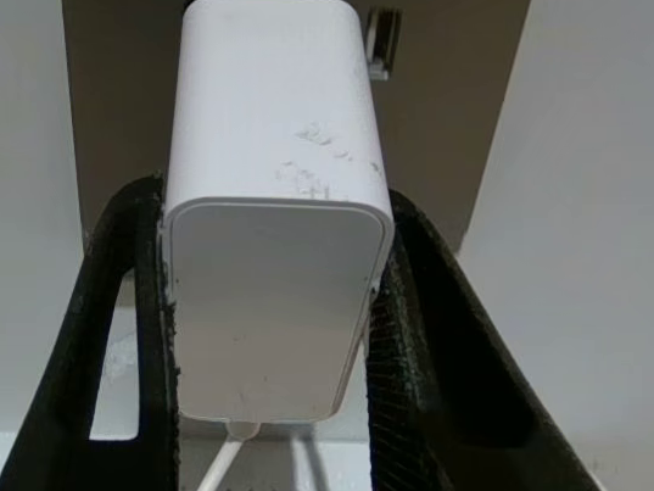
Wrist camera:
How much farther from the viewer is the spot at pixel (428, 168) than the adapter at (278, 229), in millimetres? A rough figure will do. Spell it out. sixty-five millimetres
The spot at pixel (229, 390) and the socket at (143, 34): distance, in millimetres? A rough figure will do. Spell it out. sixty-seven millimetres
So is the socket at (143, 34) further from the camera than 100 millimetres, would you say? yes
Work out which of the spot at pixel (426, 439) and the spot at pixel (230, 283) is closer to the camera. the spot at pixel (426, 439)
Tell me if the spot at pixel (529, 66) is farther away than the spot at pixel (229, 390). yes
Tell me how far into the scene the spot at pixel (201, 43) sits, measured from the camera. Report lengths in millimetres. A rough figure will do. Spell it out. one hundred twenty-one millimetres
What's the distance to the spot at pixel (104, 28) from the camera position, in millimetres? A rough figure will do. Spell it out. one hundred forty-one millimetres
